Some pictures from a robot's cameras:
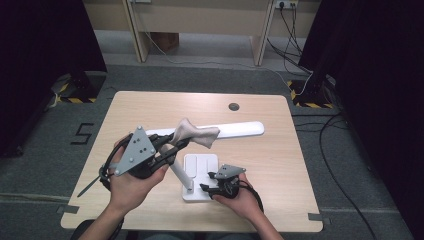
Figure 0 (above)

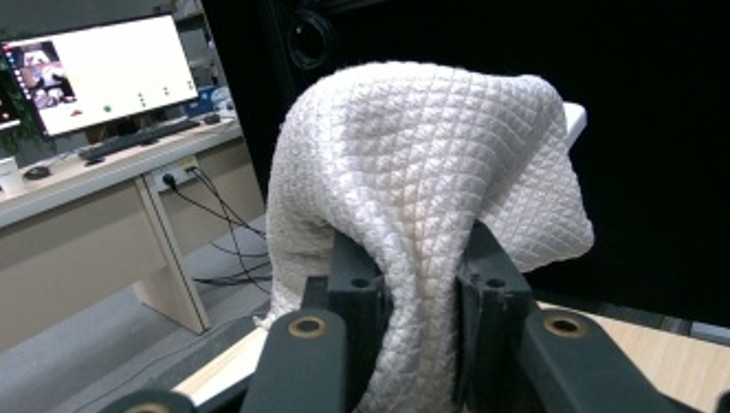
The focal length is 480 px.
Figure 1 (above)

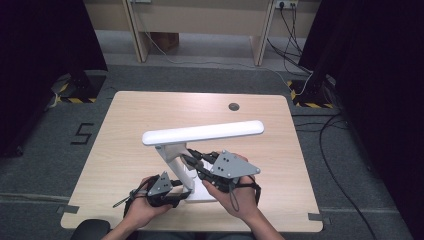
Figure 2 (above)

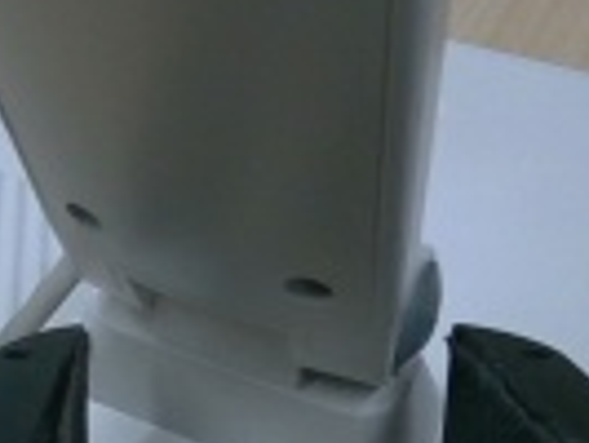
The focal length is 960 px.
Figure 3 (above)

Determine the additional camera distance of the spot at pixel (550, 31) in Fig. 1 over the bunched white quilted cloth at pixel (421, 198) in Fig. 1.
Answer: 1.00 meters.
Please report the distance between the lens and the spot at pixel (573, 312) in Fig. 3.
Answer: 0.14 meters.
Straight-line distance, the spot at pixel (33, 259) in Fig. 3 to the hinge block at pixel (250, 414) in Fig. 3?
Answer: 0.04 meters.
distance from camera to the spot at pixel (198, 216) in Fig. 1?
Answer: 1.80 meters.
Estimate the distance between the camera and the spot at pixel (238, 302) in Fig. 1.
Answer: 2.04 meters.
